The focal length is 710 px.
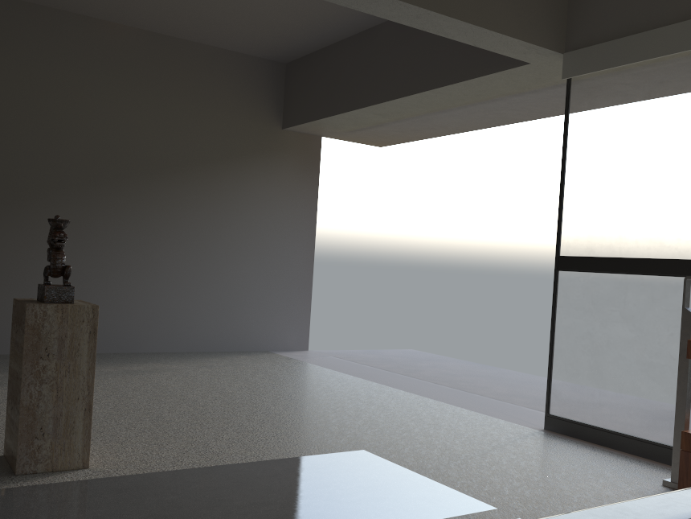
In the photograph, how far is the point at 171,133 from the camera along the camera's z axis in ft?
22.3

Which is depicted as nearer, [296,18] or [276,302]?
[296,18]

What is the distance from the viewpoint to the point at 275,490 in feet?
9.51

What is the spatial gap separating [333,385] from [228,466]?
2412 millimetres

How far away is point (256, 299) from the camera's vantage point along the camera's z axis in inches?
289

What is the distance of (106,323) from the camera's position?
256 inches

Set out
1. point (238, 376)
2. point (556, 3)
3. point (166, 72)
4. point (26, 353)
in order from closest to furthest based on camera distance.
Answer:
point (26, 353)
point (556, 3)
point (238, 376)
point (166, 72)

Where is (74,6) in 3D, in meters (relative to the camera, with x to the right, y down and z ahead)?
(-2.33, -2.16, 6.14)

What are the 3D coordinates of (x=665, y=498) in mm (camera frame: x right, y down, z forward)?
(647, 483, 1433)

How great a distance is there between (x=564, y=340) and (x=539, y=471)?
152 inches

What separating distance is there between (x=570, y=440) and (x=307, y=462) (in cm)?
170

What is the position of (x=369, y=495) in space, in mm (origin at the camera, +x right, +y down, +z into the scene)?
(97, 968, 2914)

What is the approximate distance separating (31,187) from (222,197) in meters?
1.77

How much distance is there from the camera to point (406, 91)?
5.70 metres

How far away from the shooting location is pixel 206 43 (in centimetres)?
692

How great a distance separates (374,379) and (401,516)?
3.30 meters

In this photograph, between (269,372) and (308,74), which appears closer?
(269,372)

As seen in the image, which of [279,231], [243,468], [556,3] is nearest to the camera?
[243,468]

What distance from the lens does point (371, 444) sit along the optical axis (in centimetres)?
376

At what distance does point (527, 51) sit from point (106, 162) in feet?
12.8

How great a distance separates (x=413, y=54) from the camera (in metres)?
5.65

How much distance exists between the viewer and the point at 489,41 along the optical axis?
4.23 m

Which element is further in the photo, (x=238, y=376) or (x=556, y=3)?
(x=238, y=376)
